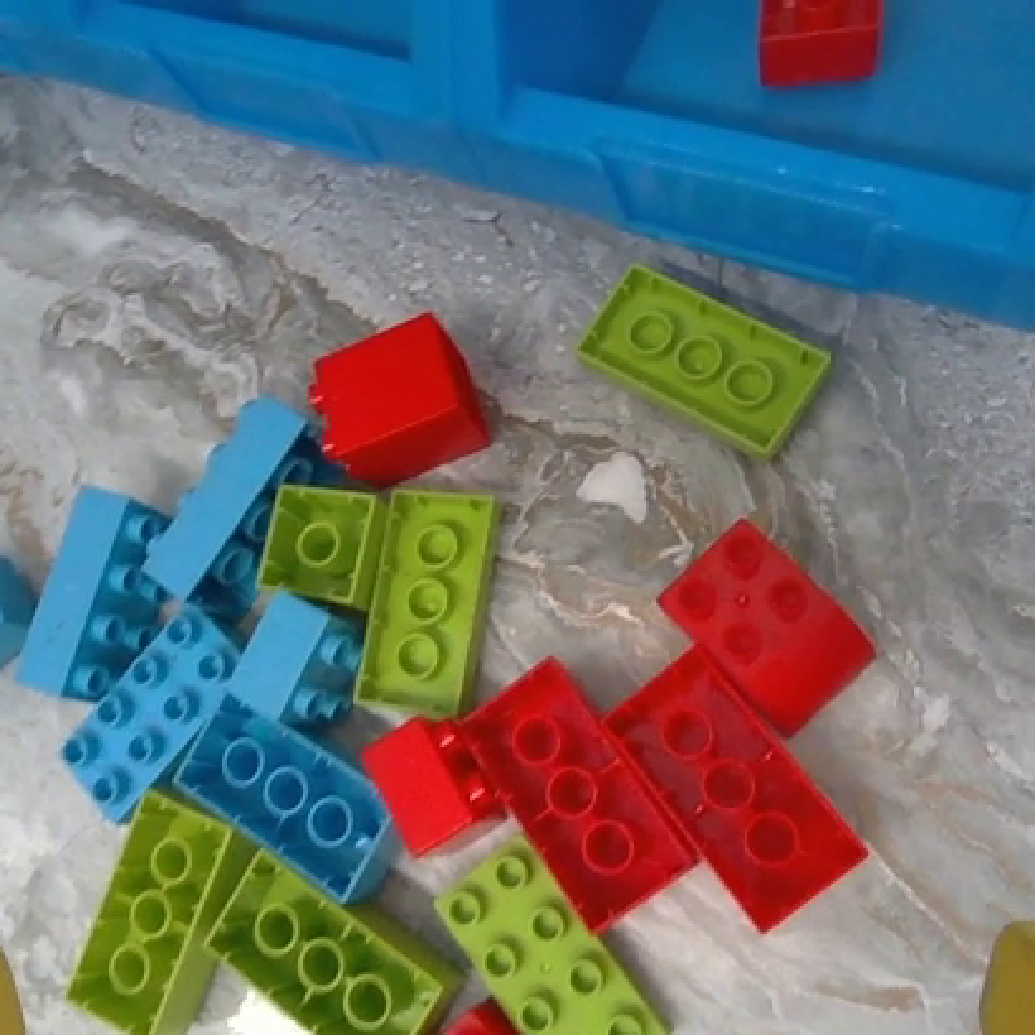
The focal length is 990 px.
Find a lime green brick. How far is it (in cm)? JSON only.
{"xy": [344, 970], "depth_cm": 25.9}
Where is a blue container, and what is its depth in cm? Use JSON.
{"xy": [978, 94], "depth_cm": 27.3}
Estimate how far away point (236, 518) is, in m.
0.283
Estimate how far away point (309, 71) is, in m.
0.277
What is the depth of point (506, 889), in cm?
25.8
